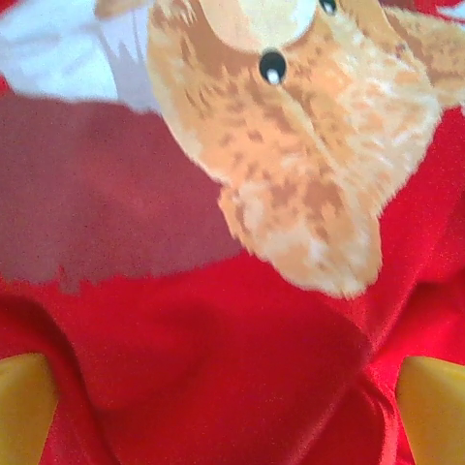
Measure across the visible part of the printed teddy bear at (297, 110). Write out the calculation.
Real size ≈ 9.1 cm
Endpoints: (148, 25), (410, 175)
Apparent size = √((410 - 148)² + (175 - 25)²) = 302 px
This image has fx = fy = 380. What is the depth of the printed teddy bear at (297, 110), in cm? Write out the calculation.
Depth = focal length × real size / apparent size = 380 × 9.1 / 302 = 11.5 cm
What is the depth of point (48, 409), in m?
0.092
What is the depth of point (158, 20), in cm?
11.0
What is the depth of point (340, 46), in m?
0.128
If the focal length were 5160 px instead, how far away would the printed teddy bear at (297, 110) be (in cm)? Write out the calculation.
Depth = focal length × real size / apparent size = 5160 × 9.1 / 302 = 155.5 cm
